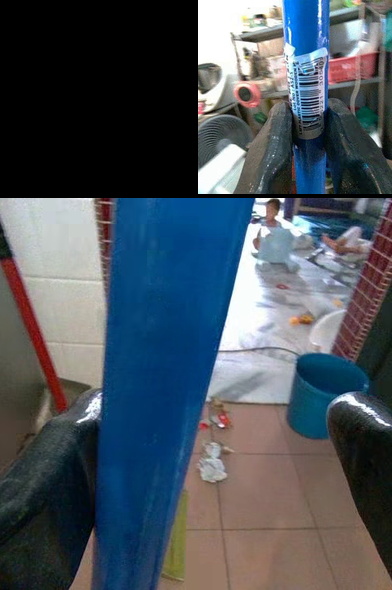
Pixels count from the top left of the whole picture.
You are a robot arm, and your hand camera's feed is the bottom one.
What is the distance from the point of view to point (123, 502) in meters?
0.074

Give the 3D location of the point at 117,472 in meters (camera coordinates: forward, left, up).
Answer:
(0.070, 0.016, -0.017)

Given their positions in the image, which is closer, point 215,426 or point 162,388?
point 162,388

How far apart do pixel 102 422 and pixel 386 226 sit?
133.8cm

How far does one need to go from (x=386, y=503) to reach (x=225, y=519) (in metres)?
0.987

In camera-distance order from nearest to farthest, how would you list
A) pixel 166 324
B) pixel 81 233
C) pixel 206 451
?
pixel 166 324
pixel 81 233
pixel 206 451

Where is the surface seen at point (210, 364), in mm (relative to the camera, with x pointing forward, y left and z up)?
(67, -3, 6)

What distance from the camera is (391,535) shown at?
7.0 cm

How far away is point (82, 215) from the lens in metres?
0.968

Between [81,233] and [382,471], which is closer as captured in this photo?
[382,471]

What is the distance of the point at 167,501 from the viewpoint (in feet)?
0.255

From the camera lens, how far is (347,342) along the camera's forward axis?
130.8 centimetres

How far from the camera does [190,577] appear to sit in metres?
0.888

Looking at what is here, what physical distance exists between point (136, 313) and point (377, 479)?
64mm

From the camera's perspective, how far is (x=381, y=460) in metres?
0.074

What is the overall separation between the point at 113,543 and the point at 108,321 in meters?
0.054

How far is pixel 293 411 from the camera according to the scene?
1.251 meters
